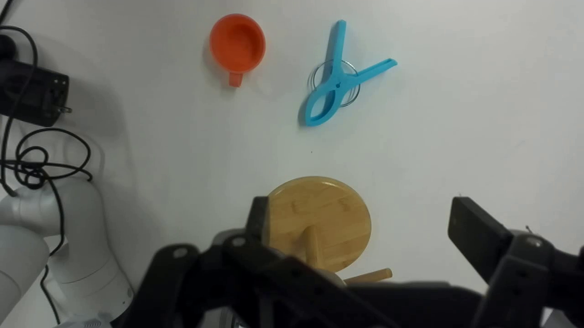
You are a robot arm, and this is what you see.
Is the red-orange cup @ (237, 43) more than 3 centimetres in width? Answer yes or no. Yes.
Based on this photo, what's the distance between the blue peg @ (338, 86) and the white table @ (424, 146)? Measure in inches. 5.5 inches.
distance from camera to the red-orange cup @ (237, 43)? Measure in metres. 0.367 metres.
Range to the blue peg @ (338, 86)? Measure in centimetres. 38.8 centimetres.
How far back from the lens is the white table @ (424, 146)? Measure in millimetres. 429 millimetres.
